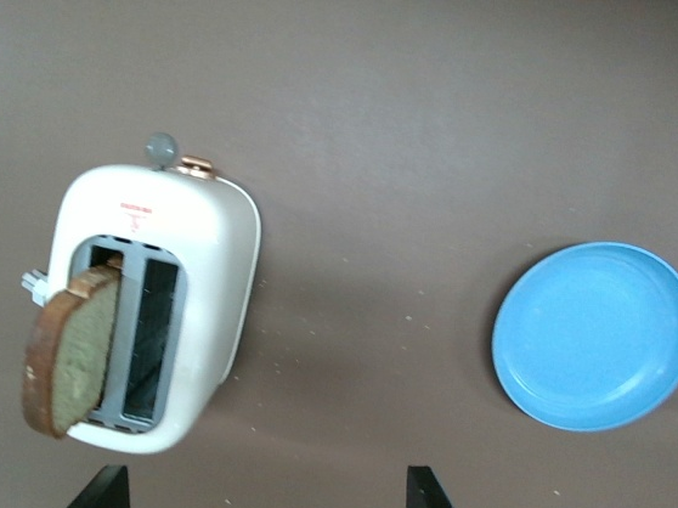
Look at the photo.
**Question:** Using the blue plate at <588, 337> as the baseline, is the toaster closer to the camera or farther from it?
**Answer:** Closer.

**Question:** Image-frame direction for moving the blue plate at <588, 337> into line with the gripper: left or right?
**Answer:** Left.

**Question:** Which lateral direction increases the gripper's distance from the toaster?
**Answer:** Right.

